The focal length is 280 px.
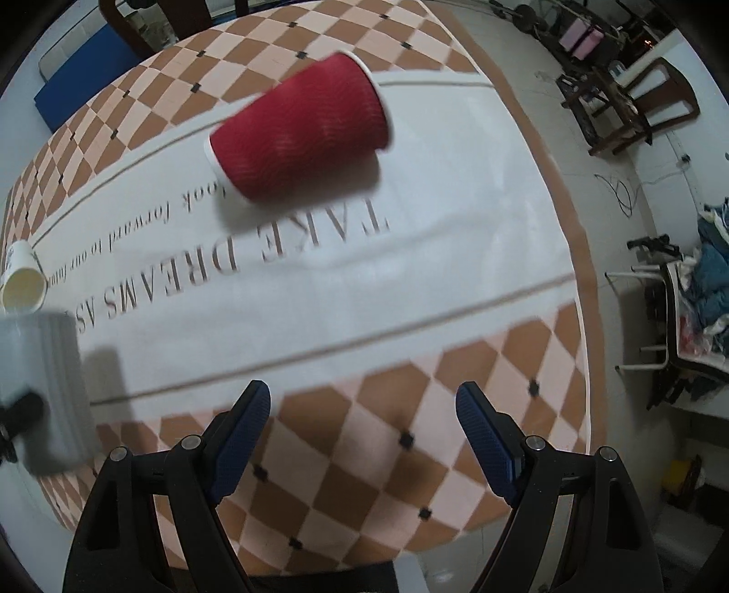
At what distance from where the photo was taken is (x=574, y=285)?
8.40 inches

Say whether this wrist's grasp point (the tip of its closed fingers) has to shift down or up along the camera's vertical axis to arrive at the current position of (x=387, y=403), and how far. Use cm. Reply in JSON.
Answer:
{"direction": "down", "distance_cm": 3.2}

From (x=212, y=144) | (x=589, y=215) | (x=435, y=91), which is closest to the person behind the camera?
(x=212, y=144)

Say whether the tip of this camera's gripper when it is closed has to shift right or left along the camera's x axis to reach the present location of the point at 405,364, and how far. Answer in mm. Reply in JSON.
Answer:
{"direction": "right", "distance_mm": 30}

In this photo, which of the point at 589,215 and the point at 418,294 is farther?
the point at 589,215

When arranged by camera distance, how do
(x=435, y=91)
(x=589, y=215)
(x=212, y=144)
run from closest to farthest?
(x=212, y=144)
(x=435, y=91)
(x=589, y=215)

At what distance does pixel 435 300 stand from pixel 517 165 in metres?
0.16

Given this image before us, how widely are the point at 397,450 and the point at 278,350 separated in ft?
0.39

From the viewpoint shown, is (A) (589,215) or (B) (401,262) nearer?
(B) (401,262)

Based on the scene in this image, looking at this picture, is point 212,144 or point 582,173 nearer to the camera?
point 212,144

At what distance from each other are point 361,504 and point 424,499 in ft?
0.18

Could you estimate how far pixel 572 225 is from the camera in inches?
8.50

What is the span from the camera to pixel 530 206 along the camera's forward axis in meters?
0.21

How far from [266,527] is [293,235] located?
252mm

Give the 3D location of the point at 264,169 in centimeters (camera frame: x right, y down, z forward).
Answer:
(-5.9, -8.5, 14.6)

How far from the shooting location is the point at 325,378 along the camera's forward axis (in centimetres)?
19.4

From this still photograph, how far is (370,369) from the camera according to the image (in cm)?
19.7

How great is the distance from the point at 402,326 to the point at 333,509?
163 millimetres

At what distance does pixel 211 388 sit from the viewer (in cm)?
18.7

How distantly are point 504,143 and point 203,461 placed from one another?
12.44 inches

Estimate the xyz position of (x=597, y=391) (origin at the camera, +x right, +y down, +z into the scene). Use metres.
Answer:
(0.254, 0.088, 0.214)

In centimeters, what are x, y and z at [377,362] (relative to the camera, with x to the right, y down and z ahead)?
(1.0, 3.7, 19.8)

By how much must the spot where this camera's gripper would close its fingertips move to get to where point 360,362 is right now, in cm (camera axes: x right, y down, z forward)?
(-0.3, 0.1, 6.8)

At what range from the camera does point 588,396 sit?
21.3cm

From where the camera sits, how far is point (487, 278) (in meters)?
0.21

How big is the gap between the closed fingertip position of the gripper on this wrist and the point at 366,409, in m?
0.08

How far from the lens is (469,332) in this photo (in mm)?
204
